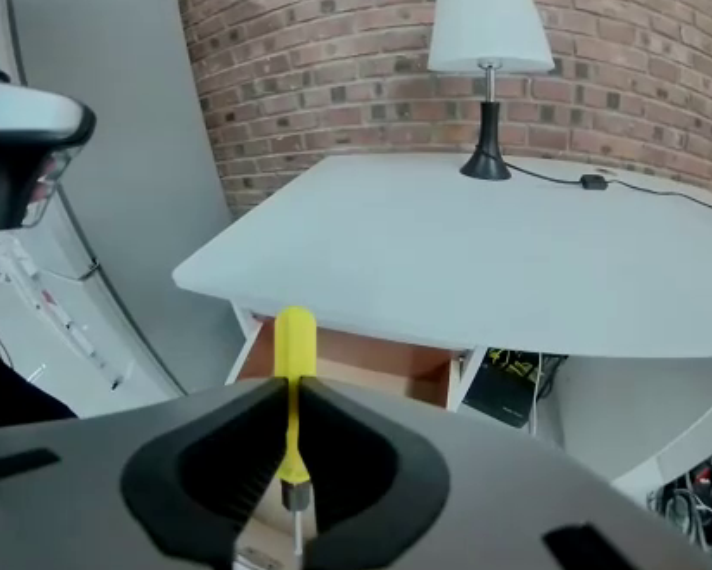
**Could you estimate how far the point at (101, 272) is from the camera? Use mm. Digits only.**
398

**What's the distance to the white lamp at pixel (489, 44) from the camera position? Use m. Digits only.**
0.270

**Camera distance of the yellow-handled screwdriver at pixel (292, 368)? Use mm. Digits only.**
118

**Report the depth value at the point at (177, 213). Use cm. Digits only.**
60.0

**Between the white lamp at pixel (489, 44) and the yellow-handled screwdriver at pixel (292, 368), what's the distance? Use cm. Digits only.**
46.0

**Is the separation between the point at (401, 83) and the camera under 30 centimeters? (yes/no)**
no

